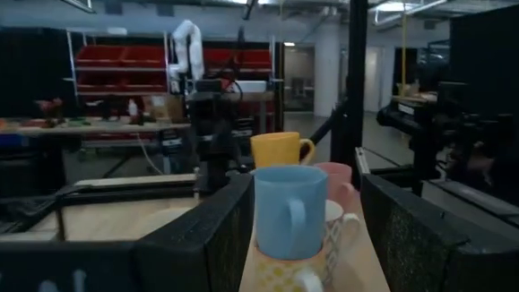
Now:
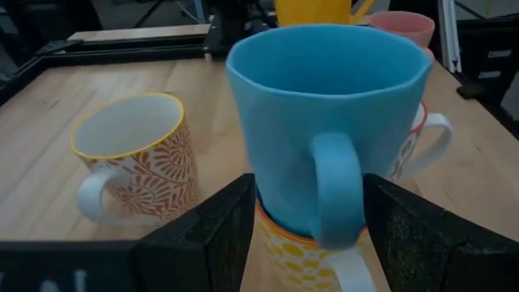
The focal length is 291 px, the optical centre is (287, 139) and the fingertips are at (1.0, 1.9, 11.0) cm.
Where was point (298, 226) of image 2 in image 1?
[280, 255]
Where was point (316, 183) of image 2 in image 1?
[290, 220]
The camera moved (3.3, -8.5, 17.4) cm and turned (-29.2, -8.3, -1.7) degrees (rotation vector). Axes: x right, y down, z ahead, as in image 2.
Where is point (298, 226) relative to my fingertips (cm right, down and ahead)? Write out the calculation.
Same point in image 1: (280, 255)
Lens distortion: small
Without the rotation = (280, 255) rotated by (29.2, 8.3, 1.7) degrees = (321, 101)
Shift in y = 101 - 226 = -125 px
Pixels from centre = 101 - 139 = -38 px
Depth = (focal length * move down - pixels from centre * move ahead) / shift = (291 * (-8.5) - (-38) * 17.4) / (-125) = (-2473.5 - (-661.2)) / (-125) = -1812.3 / (-125) = 14.5 cm
Right of the camera = (x - centre x) * depth / focal length = (298 - 287) * 14.5 / 291 = 0.5 cm
Down from the camera = (y - centre y) * depth / focal length = (226 - 139) * 14.5 / 291 = 4.3 cm
Offset = (right, down, depth) - fingertips = (0.5, 4.3, 14.5) - (1.0, 1.9, 11.0) = (-0.5, 2.4, 3.5) cm
Between the fingers? no
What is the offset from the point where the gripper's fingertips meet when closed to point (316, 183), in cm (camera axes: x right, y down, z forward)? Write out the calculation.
Same point in image 1: (290, 220)
Lens distortion: small
Without the rotation = (290, 220) rotated by (29.2, 8.3, 1.7) degrees = (333, 69)
Shift in y = 69 - 183 = -114 px
Pixels from centre = 69 - 139 = -70 px
Depth = (focal length * move down - pixels from centre * move ahead) / shift = (291 * (-8.5) - (-70) * 17.4) / (-114) = (-2473.5 - (-1218)) / (-114) = -1255.5 / (-114) = 11.0 cm
Right of the camera = (x - centre x) * depth / focal length = (316 - 287) * 11.0 / 291 = 1.1 cm
Down from the camera = (y - centre y) * depth / focal length = (183 - 139) * 11.0 / 291 = 1.7 cm
Offset = (right, down, depth) - fingertips = (1.1, 1.7, 11.0) - (1.0, 1.9, 11.0) = (0.1, -0.2, 0.0) cm
Between the fingers? yes
